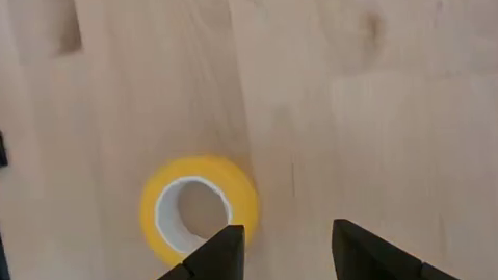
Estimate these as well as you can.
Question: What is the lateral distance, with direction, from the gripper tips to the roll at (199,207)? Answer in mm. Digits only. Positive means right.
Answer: -45

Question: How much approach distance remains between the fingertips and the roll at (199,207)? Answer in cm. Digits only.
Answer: 9.1

